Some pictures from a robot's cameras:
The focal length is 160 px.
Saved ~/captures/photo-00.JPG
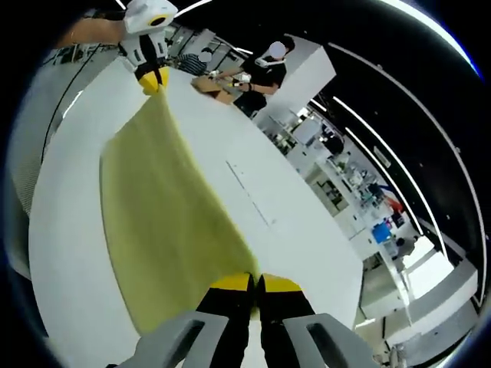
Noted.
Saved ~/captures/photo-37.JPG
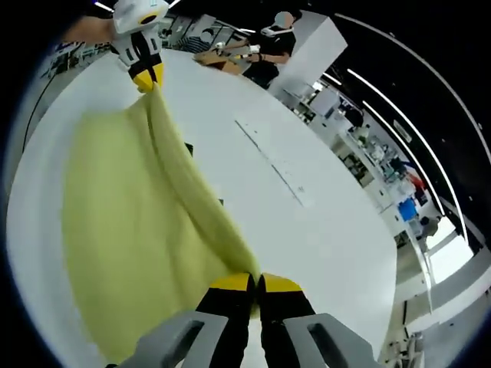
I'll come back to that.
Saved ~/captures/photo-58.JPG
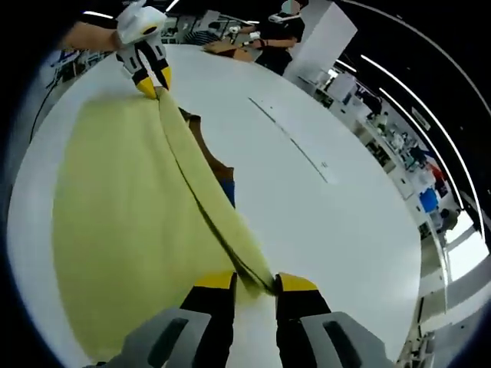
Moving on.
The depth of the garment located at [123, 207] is 11 cm.
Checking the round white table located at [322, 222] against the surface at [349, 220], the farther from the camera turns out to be the surface at [349, 220].
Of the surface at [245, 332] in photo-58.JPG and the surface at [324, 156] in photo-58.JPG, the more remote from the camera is the surface at [324, 156] in photo-58.JPG.
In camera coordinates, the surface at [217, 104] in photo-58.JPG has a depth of 29 cm.
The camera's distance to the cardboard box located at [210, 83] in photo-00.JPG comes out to 100 cm.
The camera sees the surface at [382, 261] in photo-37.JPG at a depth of 39 cm.
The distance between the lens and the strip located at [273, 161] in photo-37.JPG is 37 cm.
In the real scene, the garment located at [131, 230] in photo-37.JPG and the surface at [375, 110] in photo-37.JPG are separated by 722 cm, point to point.
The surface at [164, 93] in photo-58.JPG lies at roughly 21 cm from the camera.
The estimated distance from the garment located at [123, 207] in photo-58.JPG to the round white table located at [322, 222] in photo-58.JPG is 23 cm.
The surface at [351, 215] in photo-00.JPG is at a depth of 191 cm.
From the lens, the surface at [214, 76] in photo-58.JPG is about 40 cm away.
